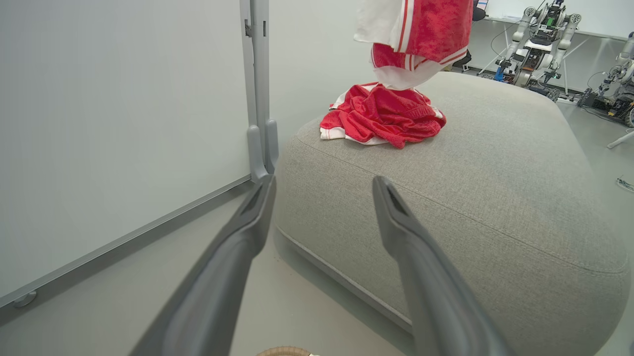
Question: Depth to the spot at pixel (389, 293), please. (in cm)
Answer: 39.5 centimetres

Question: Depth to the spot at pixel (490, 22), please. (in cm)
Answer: 301.5 centimetres

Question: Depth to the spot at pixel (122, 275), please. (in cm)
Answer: 52.2 centimetres

